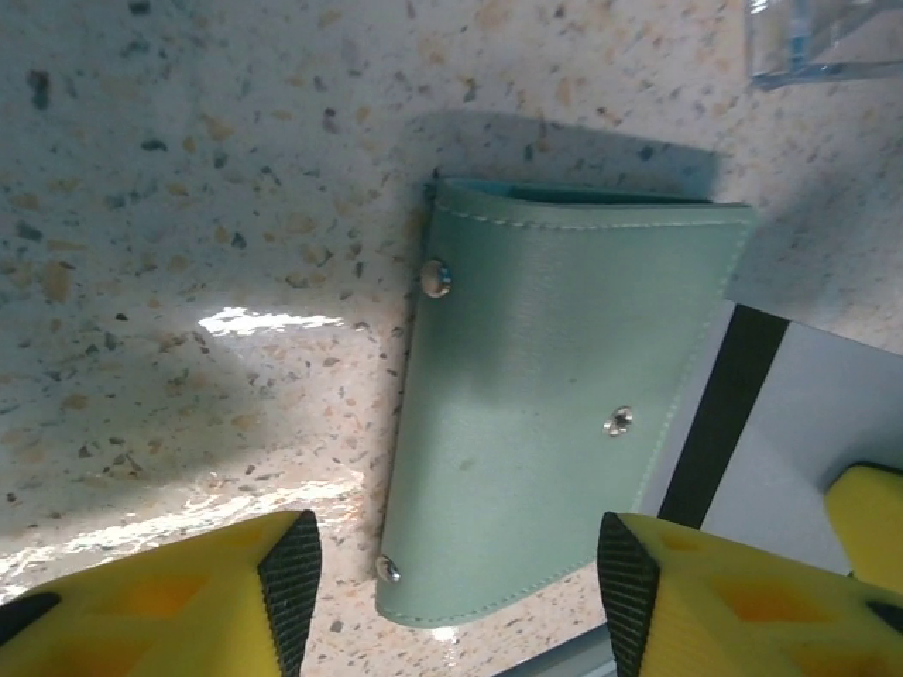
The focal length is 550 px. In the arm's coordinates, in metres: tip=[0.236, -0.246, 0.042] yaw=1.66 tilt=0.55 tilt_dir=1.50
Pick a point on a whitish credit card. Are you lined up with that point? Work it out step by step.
Whitish credit card: at (811, 437)
Spot straight below the gripper: (394, 447)
Offset right in the picture: about 0.095 m
Offset up in the picture: about -0.015 m
Picture right, in the arm's axes = (cos(yaw), sin(yaw)) = (cos(1.66), sin(1.66)) = (-0.089, 0.996)
Picture up, in the arm's axes = (-sin(yaw), cos(yaw)) = (-0.996, -0.089)
Move = offset right * picture right + offset up * picture up = 0.095 * (-0.089, 0.996) + (-0.015) * (-0.996, -0.089) = (0.006, 0.096) m
Target = tip + move = (0.236, -0.246) + (0.006, 0.096) = (0.242, -0.150) m
Length of the move = sqrt(0.006^2 + 0.096^2) = 0.096 m
Lined up (within 0.02 m)? 0.096 >= 0.02, so no
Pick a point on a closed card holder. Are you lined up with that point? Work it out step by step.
Closed card holder: at (550, 409)
Spot straight below the gripper: (394, 447)
Offset right in the picture: about 0.032 m
Offset up in the picture: about 0.004 m
Picture right, in the arm's axes = (cos(yaw), sin(yaw)) = (cos(1.66), sin(1.66)) = (-0.089, 0.996)
Picture up, in the arm's axes = (-sin(yaw), cos(yaw)) = (-0.996, -0.089)
Move = offset right * picture right + offset up * picture up = 0.032 * (-0.089, 0.996) + 0.004 * (-0.996, -0.089) = (-0.007, 0.032) m
Target = tip + move = (0.236, -0.246) + (-0.007, 0.032) = (0.229, -0.214) m
Length of the move = sqrt((-0.007)^2 + 0.032^2) = 0.033 m
Lined up (within 0.02 m)? 0.033 >= 0.02, so no
